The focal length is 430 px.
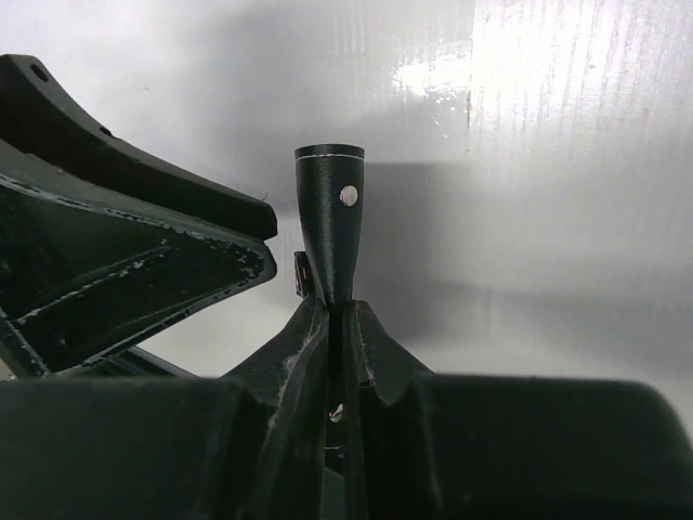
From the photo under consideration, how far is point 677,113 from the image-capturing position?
133 mm

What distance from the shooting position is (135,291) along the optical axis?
0.469ft

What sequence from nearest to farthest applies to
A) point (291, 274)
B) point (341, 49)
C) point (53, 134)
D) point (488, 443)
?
point (488, 443) → point (53, 134) → point (341, 49) → point (291, 274)

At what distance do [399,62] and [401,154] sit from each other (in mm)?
38

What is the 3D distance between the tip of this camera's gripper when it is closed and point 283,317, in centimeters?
11.3

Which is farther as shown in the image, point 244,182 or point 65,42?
point 65,42

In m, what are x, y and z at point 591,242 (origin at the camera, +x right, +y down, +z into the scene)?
(0.091, -0.005, 0.154)

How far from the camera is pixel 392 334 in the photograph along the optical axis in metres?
0.214

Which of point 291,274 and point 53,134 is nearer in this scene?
point 53,134

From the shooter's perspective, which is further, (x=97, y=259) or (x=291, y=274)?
(x=291, y=274)

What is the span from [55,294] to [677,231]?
0.205 m

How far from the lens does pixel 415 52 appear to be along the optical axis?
17.4cm

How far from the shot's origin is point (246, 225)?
7.43 inches

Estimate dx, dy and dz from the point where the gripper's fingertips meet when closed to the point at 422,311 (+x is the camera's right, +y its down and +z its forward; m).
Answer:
(0.040, 0.007, 0.052)

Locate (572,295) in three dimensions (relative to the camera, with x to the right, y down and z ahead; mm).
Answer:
(88, 15, 162)

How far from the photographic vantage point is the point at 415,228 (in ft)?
0.634

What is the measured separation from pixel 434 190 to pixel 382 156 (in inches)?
1.15

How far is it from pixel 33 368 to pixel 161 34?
213 millimetres

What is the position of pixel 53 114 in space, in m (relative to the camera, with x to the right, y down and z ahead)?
(-0.112, -0.055, 0.162)

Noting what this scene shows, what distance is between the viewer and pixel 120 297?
142 millimetres

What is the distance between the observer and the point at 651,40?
0.132 meters

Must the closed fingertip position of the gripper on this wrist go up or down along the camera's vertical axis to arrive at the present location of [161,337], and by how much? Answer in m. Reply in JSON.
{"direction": "down", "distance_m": 0.047}

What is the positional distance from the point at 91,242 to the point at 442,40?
14.8 centimetres

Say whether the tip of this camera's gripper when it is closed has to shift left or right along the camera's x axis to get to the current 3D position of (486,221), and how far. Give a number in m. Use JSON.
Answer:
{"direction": "right", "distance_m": 0.061}

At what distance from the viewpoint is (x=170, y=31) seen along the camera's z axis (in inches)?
9.94

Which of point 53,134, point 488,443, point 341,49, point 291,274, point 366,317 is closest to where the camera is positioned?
point 488,443

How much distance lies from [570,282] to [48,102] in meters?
0.211
